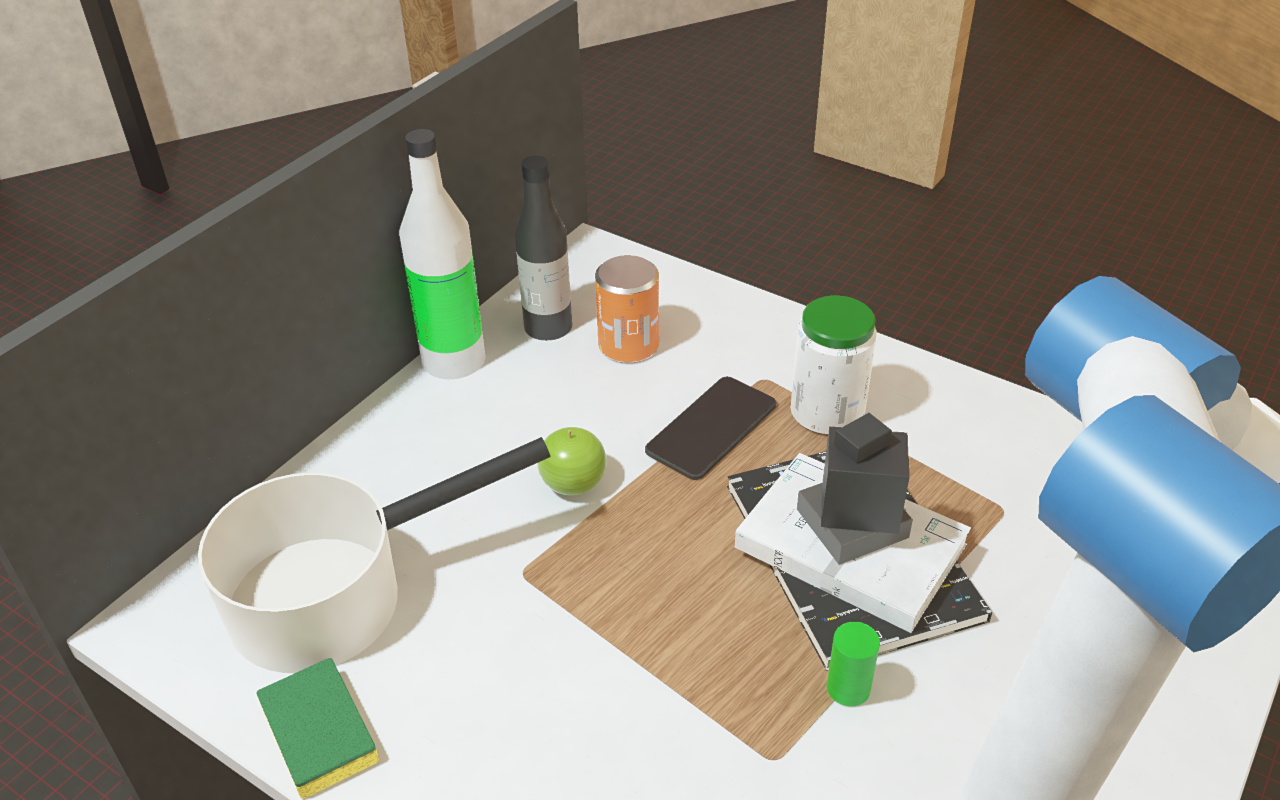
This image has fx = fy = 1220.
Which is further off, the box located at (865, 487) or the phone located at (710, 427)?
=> the phone
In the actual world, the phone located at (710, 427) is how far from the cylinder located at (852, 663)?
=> 0.38 meters
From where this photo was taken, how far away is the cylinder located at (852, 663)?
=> 1.05 meters
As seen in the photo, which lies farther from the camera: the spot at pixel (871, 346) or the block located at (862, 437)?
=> the spot at pixel (871, 346)
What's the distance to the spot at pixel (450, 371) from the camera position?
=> 1.43 meters
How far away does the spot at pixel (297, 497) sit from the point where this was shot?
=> 1.21 meters
